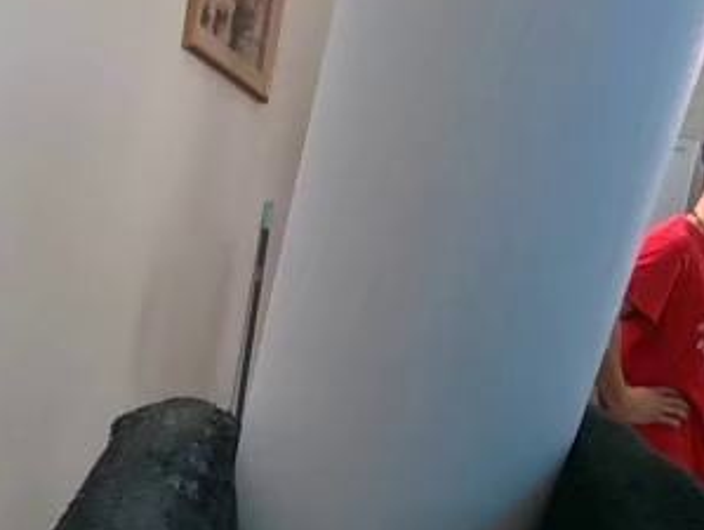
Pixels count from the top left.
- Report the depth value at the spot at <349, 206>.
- around 0.076 metres
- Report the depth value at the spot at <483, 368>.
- around 0.074 metres
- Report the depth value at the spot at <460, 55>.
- around 0.071 metres
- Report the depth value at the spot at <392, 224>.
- around 0.074 metres
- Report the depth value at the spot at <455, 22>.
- around 0.071 metres
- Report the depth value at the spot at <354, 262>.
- around 0.075 metres
